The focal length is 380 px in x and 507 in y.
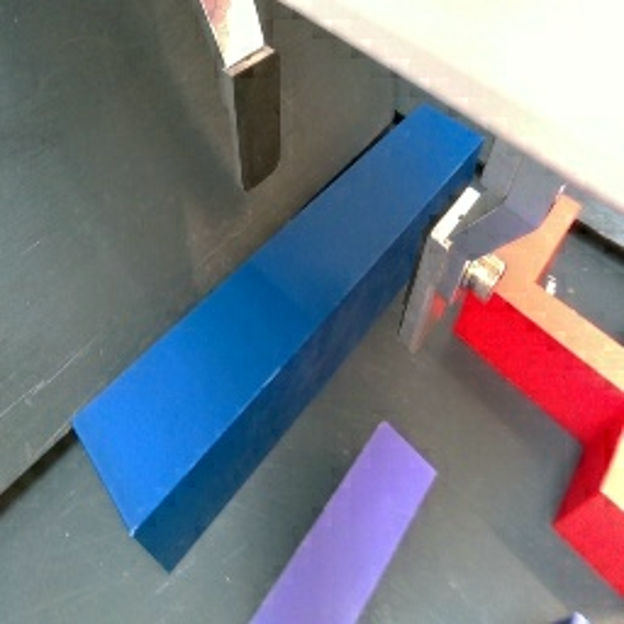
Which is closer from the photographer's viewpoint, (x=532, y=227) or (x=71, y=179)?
(x=532, y=227)

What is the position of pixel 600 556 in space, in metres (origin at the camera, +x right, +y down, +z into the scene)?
(0.099, 0.061, 0.127)

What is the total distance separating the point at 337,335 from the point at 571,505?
3.69 inches

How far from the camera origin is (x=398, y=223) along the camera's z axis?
161 millimetres

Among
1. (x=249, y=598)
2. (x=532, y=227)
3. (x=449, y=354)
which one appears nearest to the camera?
(x=532, y=227)

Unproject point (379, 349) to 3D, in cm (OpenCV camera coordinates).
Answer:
(3.4, 1.2, 17.5)

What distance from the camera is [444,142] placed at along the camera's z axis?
190 millimetres

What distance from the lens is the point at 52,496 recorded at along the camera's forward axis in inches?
5.62

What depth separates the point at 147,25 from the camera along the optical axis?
163 millimetres

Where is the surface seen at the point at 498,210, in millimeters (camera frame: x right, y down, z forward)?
(50, -20, 98)

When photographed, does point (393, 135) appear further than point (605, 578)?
Yes

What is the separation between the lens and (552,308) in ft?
0.488

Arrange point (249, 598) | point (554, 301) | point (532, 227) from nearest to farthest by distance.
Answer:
point (532, 227)
point (249, 598)
point (554, 301)

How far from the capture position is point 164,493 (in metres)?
0.107

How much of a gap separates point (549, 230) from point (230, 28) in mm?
150

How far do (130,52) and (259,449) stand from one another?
0.134 metres

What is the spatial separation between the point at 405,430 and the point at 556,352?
61 millimetres

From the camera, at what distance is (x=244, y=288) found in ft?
0.469

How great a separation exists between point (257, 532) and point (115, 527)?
0.169 ft

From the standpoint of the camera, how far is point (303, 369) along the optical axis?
14.1cm

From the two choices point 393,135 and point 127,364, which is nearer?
point 127,364

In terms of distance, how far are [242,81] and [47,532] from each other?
14.5 cm

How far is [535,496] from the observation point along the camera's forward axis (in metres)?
0.144
